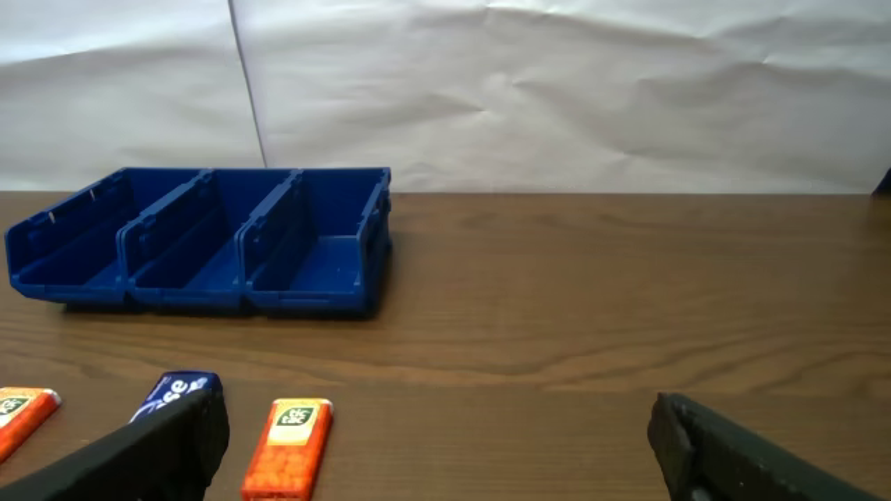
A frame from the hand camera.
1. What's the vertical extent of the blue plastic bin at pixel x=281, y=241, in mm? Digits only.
85
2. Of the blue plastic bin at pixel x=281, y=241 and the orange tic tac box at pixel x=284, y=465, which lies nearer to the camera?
orange tic tac box
